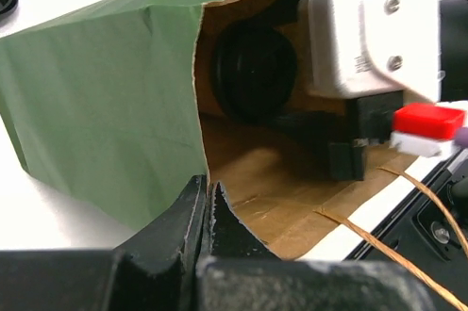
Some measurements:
Which way is the paper bag near (99, 93) from the gripper, left or right?
(A) right
(B) left
Answer:
(B)
Along the approach direction, how far must the gripper still advance to reach the paper bag near (99, 93)?
(A) 2.4 centimetres
(B) 0.8 centimetres
(C) 1.4 centimetres
(D) 4.3 centimetres
Answer:
(D)
